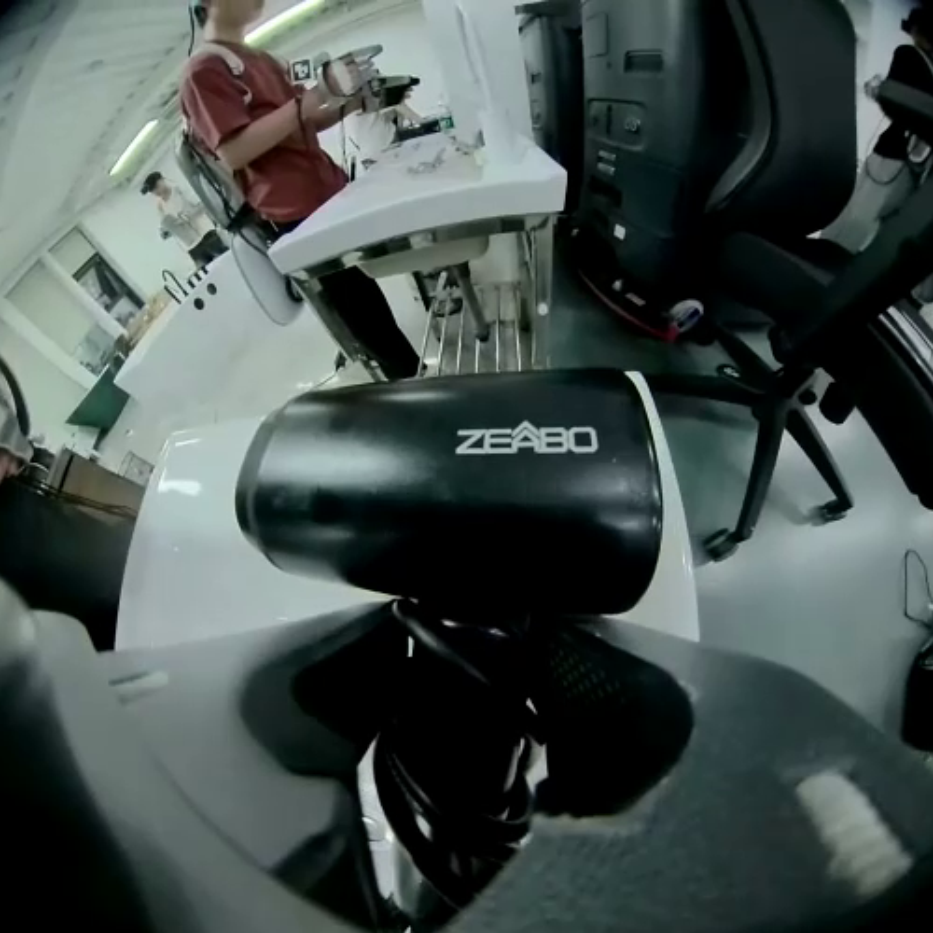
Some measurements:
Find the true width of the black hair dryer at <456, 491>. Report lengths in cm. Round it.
7 centimeters.
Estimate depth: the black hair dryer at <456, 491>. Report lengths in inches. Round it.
3 inches.
